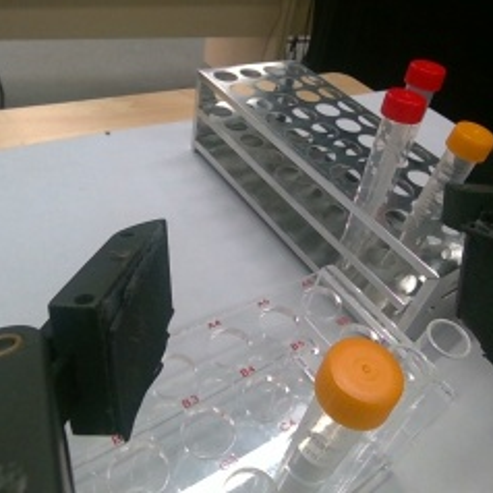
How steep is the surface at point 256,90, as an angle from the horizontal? Approximately 1 deg.
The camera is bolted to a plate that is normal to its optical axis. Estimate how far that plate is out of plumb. Approximately 42 deg.
